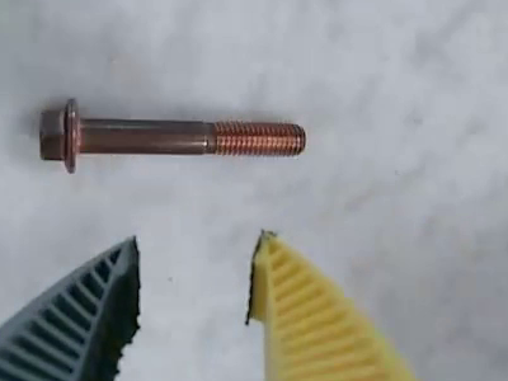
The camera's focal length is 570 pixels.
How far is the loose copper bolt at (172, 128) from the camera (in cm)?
17.4
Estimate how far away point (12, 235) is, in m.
0.178
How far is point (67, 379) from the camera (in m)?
0.089
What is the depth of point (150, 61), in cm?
17.4
